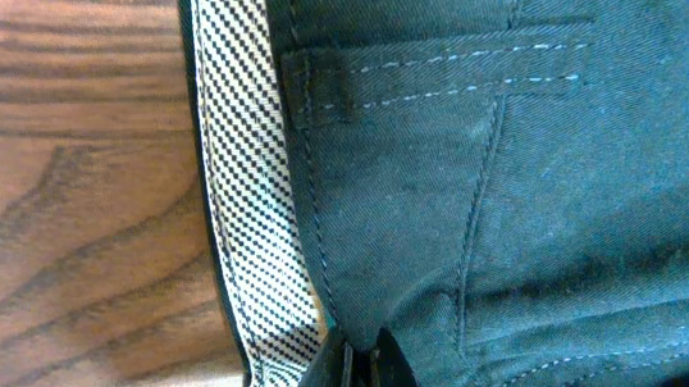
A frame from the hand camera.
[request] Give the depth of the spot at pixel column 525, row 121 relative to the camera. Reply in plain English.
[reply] Maybe 90 mm.
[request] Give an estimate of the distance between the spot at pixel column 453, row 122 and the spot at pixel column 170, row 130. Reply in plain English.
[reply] It's about 54 mm.
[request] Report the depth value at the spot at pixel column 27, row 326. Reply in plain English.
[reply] 78 mm from the camera.
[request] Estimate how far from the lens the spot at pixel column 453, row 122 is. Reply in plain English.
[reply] It's roughly 85 mm from the lens.
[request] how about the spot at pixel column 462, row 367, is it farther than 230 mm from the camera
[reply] no
